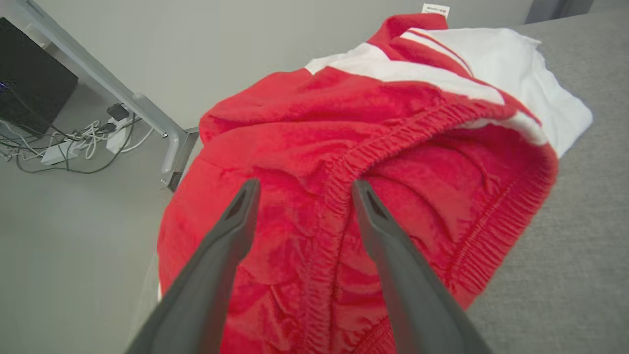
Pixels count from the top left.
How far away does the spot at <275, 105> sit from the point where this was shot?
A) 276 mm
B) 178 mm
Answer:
B) 178 mm
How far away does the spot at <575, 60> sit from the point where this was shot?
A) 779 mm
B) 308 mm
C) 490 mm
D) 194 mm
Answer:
D) 194 mm
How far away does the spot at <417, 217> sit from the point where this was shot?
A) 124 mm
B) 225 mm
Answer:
A) 124 mm
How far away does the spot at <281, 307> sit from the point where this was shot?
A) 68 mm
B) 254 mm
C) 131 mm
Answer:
C) 131 mm
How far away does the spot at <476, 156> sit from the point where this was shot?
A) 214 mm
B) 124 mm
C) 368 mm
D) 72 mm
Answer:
B) 124 mm
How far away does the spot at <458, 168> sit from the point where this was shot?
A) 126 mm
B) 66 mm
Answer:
A) 126 mm
